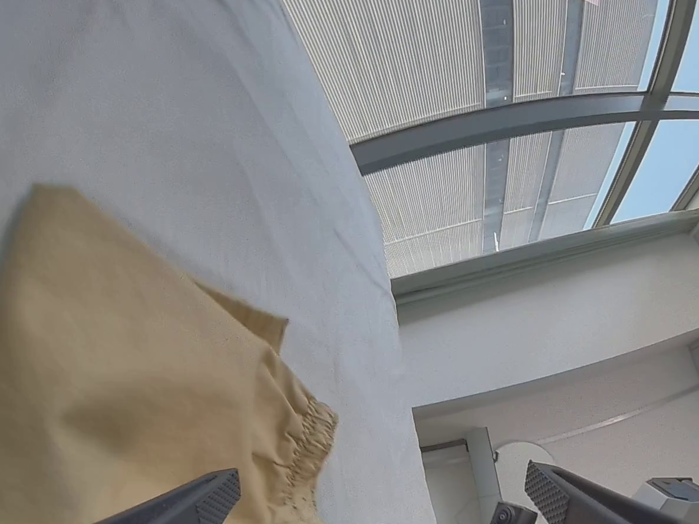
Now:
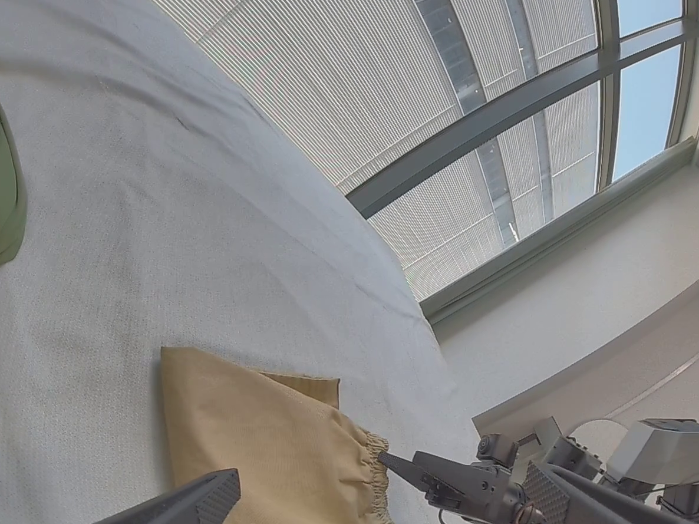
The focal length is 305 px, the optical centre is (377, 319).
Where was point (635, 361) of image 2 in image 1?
[576, 398]
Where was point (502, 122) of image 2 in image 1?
[521, 127]
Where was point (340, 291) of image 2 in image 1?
[315, 229]
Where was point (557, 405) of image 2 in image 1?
[492, 418]
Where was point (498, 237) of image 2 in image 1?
[479, 242]
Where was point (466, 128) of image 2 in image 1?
[484, 120]
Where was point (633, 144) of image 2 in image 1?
[639, 195]
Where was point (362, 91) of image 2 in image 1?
[399, 44]
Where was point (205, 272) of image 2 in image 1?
[156, 126]
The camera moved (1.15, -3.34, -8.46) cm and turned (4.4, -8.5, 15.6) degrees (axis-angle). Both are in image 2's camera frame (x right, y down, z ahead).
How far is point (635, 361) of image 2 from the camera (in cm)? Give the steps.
In image 1: (576, 398)
Lens distortion: too large to triangulate
Depth by eye ≈ 201.3 cm
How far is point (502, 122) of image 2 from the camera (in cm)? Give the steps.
In image 1: (521, 127)
Lens distortion: too large to triangulate
Depth by eye ≈ 120.6 cm
